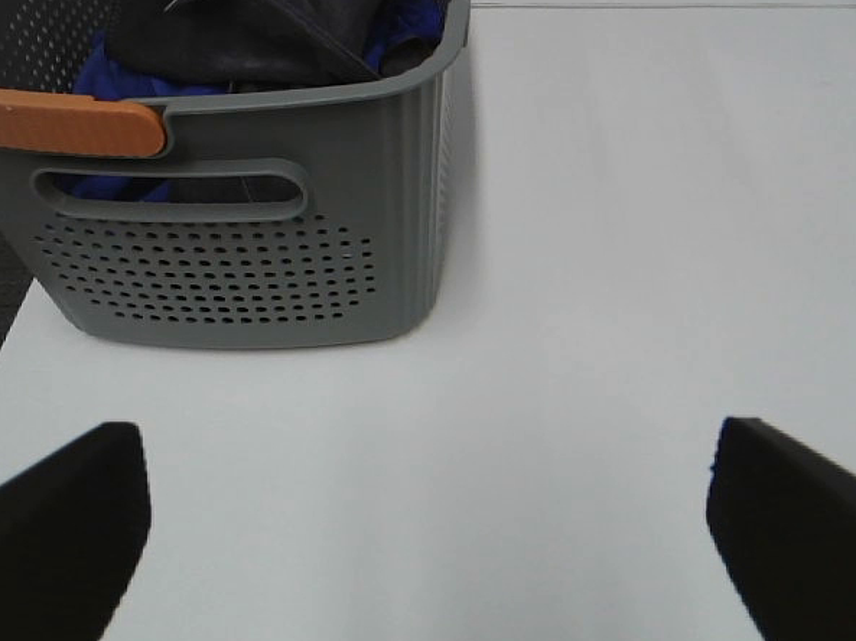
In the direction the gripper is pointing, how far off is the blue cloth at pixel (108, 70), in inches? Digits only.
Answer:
15.2
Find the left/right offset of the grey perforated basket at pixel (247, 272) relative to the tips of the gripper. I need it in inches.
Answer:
3.6 to the left
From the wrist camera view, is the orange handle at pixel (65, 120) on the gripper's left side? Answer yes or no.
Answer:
Yes
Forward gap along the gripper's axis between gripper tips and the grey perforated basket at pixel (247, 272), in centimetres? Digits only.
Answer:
24.7
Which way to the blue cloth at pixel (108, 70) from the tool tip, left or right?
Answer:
left
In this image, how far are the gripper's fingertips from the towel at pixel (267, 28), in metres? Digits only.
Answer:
0.375
